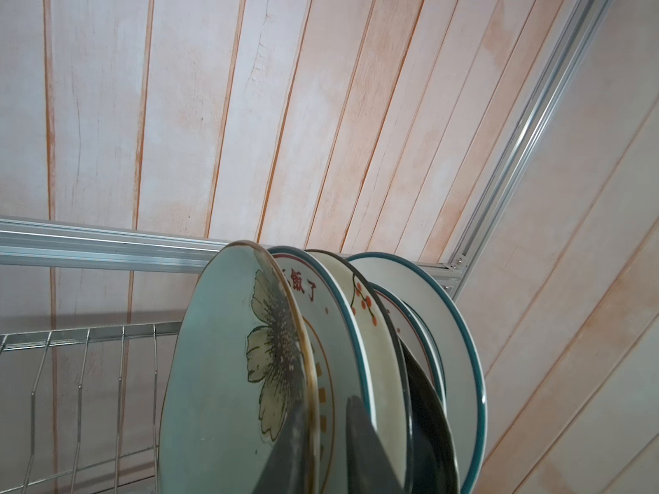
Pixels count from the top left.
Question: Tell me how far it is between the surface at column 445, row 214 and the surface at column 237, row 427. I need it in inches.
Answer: Approximately 19.4 inches

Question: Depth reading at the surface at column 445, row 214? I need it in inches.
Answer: Approximately 21.0 inches

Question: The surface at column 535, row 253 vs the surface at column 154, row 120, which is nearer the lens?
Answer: The surface at column 154, row 120

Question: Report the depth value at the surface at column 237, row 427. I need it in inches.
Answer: Approximately 5.8 inches

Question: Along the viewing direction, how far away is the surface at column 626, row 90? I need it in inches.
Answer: Approximately 16.6 inches

